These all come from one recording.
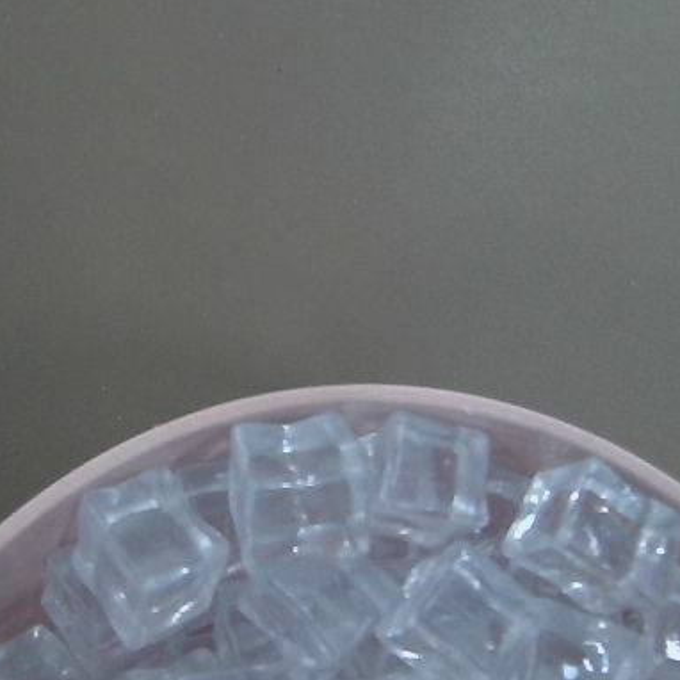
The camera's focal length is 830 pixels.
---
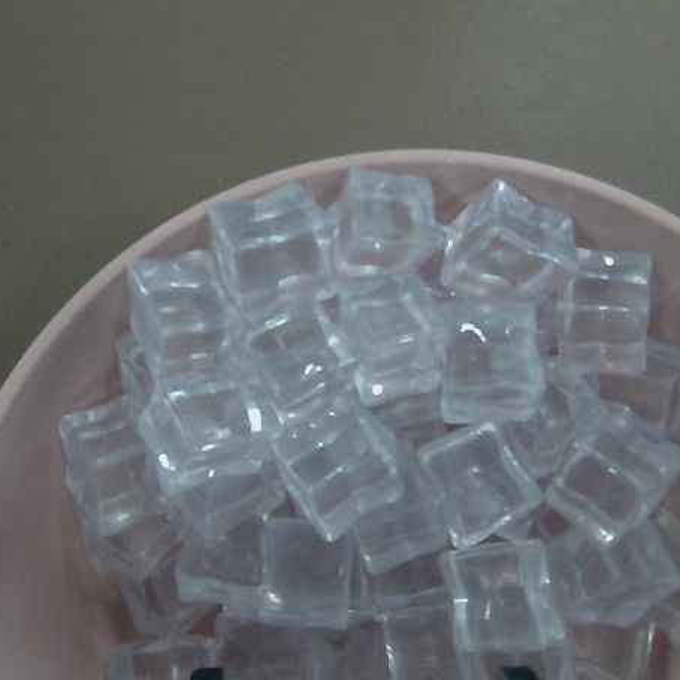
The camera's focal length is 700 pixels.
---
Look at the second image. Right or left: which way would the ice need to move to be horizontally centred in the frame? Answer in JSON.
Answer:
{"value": "left"}
